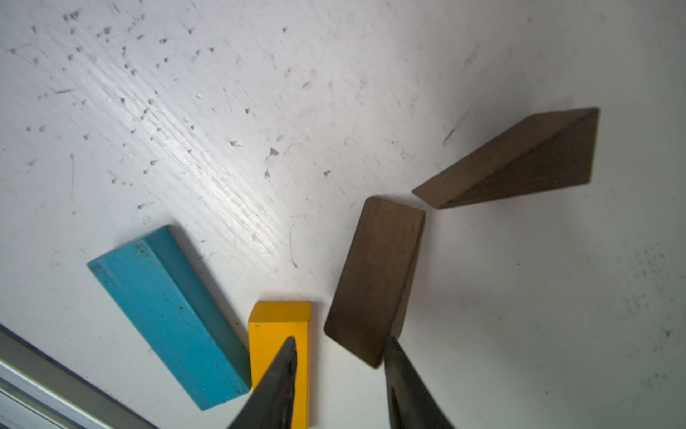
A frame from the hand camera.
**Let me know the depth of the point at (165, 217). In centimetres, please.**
11.3 cm

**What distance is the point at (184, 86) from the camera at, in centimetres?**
9.8 cm

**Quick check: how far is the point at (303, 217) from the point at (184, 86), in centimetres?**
7.1 cm

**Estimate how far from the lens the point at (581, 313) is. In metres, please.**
0.147 m

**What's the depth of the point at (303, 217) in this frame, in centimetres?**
11.7 cm

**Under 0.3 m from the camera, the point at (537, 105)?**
Yes

